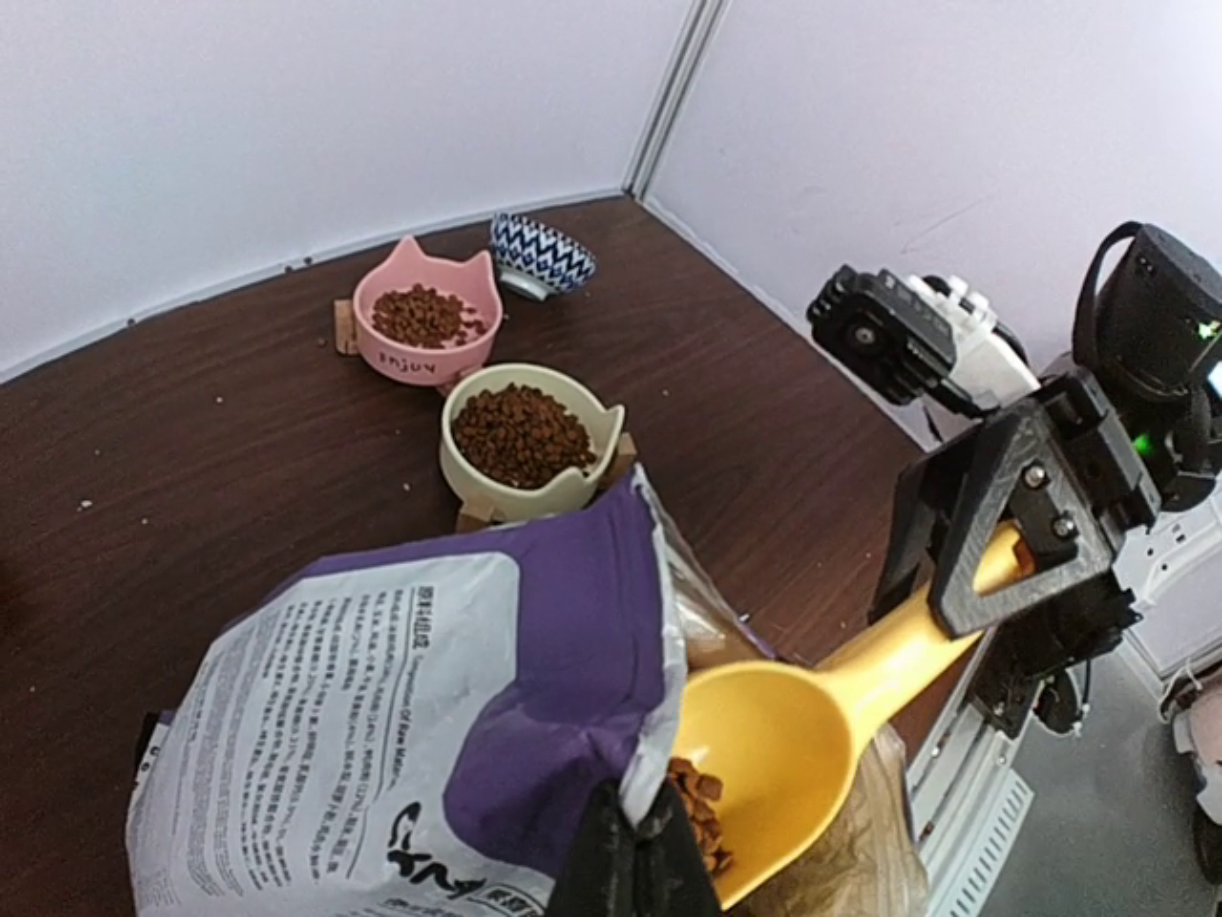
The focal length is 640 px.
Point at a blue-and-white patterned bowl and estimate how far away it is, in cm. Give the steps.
Pixel: (541, 262)
Edge pixels: (491, 241), (584, 282)
Size in pixels = √((584 − 491)² + (282 − 241)²) = 102 px
True size ≈ 9.7 cm
Depth = focal length × true size / size in pixels = 640 × 9.7 / 102 = 60.9 cm
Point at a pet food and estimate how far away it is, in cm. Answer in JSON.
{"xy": [516, 434], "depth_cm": 46.3}
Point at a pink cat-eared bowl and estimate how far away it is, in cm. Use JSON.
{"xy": [468, 277], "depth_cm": 54.2}
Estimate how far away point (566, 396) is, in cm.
50.4
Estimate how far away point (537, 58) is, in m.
0.606
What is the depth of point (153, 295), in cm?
48.3
